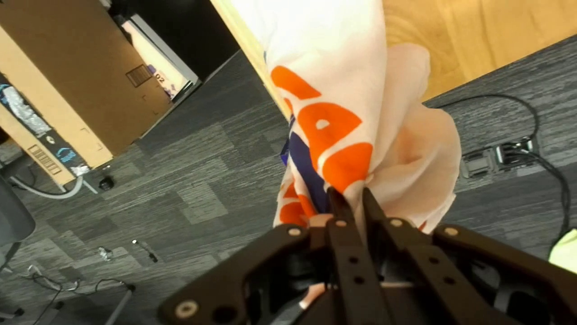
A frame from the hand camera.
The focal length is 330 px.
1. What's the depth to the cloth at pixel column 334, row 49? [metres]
approximately 0.179m
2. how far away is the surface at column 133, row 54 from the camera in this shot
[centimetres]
approximately 82.0cm
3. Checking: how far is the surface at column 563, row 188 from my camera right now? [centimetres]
approximately 143.4cm
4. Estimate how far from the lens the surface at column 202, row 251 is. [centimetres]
approximately 213.9cm
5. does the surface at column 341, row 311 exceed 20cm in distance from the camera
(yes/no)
no
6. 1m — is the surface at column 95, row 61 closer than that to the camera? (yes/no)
yes
